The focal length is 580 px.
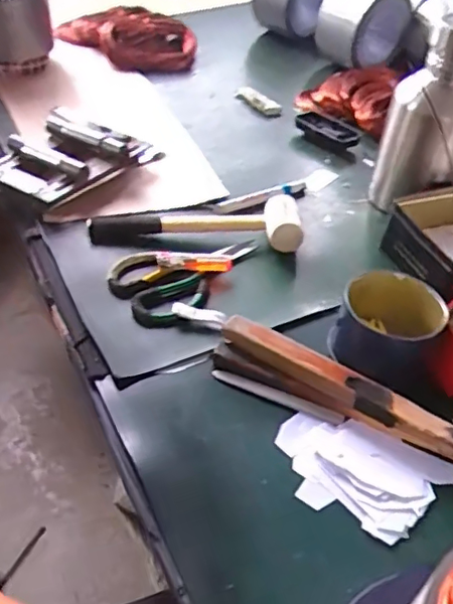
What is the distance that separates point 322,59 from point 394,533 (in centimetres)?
103.8

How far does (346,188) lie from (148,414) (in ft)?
1.596

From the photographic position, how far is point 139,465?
1.600 feet

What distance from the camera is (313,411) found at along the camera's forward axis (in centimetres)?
54.6

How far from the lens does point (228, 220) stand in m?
0.734

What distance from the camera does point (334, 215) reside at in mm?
812

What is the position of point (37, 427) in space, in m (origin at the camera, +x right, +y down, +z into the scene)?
(-0.462, 0.307, 1.412)

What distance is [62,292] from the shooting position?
64.3 centimetres

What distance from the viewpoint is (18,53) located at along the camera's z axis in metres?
1.102

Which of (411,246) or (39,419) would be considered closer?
(411,246)

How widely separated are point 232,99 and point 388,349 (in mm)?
666

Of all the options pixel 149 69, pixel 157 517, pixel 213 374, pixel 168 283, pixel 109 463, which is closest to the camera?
pixel 157 517

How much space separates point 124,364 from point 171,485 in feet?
0.447

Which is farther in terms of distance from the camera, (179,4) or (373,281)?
(179,4)

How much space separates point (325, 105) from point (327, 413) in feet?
2.300

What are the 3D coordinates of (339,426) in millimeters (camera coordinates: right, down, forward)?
(105, 115, 533)

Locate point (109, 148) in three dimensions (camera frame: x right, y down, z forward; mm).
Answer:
(-163, -213, 817)

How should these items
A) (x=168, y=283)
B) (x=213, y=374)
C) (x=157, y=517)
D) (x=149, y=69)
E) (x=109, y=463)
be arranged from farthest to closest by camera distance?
1. (x=109, y=463)
2. (x=149, y=69)
3. (x=168, y=283)
4. (x=213, y=374)
5. (x=157, y=517)

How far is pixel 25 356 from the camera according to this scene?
5.304 feet

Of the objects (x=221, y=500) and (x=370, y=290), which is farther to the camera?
(x=370, y=290)

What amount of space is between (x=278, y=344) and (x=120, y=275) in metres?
0.218

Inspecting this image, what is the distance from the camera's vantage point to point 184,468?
490mm

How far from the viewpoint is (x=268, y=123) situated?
103.3 centimetres
